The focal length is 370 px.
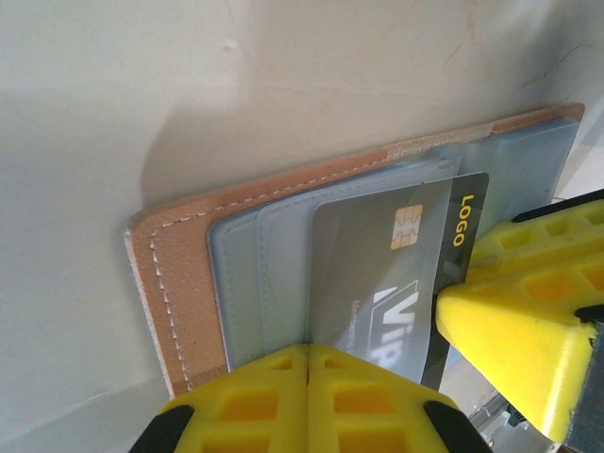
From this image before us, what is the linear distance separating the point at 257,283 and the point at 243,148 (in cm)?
2.7

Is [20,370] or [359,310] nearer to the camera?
[20,370]

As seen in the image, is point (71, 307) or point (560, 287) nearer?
point (71, 307)

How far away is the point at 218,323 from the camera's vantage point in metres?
0.076

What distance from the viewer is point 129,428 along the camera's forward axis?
0.261 ft

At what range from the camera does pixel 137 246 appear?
60 mm

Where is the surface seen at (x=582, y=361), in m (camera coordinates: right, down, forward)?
(0.061, 0.030, 0.080)

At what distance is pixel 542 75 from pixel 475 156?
43mm

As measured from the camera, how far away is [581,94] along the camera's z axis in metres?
0.141

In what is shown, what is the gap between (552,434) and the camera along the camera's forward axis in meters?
0.089

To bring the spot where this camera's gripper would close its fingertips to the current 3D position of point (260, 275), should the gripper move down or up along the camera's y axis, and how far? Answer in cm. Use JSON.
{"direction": "up", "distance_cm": 2.5}

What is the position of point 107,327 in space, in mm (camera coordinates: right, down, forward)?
(-35, 18, 67)

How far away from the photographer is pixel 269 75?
0.065 meters

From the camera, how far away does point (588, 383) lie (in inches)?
3.24

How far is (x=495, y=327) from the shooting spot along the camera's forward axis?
0.094 meters

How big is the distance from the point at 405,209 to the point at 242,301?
0.046 m

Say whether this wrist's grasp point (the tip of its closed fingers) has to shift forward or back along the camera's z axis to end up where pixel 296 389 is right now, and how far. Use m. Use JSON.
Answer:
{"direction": "back", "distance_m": 0.025}

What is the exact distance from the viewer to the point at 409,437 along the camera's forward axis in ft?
0.186

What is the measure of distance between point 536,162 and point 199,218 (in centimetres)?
11.6

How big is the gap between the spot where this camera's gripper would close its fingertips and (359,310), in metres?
0.019

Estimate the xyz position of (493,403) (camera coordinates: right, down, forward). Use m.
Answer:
(0.142, 0.132, 0.274)

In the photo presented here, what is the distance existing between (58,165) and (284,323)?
0.055 meters

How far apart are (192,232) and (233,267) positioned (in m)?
0.011

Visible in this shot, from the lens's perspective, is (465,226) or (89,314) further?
(465,226)

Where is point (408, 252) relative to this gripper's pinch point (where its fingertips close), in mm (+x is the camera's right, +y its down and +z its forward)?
(27, -28, 6)
